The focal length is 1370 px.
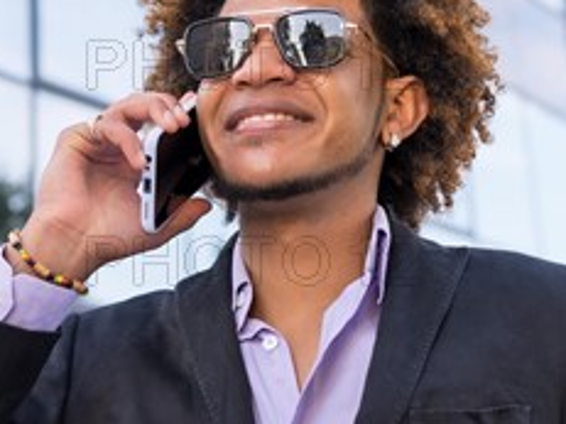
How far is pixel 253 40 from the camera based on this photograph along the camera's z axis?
230cm

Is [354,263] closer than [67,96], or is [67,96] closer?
[354,263]

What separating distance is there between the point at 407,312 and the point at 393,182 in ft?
2.60

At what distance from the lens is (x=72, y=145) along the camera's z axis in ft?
6.97

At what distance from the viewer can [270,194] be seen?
2191mm

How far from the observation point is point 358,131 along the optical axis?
233 cm

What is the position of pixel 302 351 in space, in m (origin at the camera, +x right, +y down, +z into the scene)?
(0.03, 0.22, 2.16)

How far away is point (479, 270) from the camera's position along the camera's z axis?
214 cm

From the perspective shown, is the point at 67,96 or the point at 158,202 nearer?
the point at 158,202

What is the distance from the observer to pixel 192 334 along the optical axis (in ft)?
6.89

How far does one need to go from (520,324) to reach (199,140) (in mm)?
630

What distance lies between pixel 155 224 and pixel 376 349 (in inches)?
15.6

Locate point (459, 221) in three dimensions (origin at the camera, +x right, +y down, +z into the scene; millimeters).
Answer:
(1711, 95, 13239)

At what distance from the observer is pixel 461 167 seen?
296 centimetres

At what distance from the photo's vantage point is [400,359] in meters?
1.98

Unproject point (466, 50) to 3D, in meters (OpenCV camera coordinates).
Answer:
(0.39, -0.35, 2.91)

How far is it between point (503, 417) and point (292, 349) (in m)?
0.40

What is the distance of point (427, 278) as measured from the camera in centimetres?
212

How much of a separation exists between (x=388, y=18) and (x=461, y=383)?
3.40 ft

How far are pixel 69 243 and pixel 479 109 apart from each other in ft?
4.16

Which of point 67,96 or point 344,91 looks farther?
point 67,96
